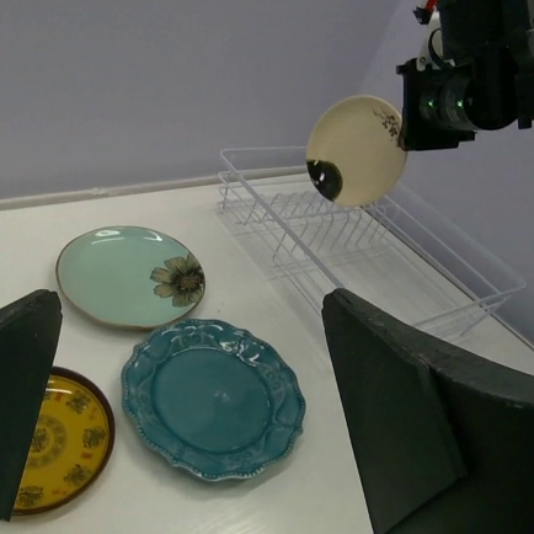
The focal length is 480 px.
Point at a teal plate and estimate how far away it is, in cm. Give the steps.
Location: (213, 399)
Opposite edges: (134, 353), (291, 447)
Span in pixels = √((291 - 134)² + (447 - 353)²) = 183 px
True span ≈ 19.6 cm
Distance from the camera = focal length × true span / span in pixels = 480 × 19.6 / 183 = 51.4 cm
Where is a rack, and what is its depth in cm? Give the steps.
Location: (380, 250)
Opposite edges: (231, 149), (466, 330)
Span in pixels = √((466 - 231)² + (330 - 149)²) = 297 px
True span ≈ 51.9 cm
Distance from the camera = focal length × true span / span in pixels = 480 × 51.9 / 297 = 83.9 cm
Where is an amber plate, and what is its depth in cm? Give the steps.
Location: (71, 447)
Opposite edges: (55, 506), (89, 381)
Span in pixels = √((89 - 55)² + (506 - 381)²) = 130 px
True span ≈ 12.4 cm
Distance from the camera = focal length × true span / span in pixels = 480 × 12.4 / 130 = 45.8 cm
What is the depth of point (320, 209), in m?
0.93
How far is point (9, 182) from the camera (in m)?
0.73
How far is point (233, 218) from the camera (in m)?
0.84
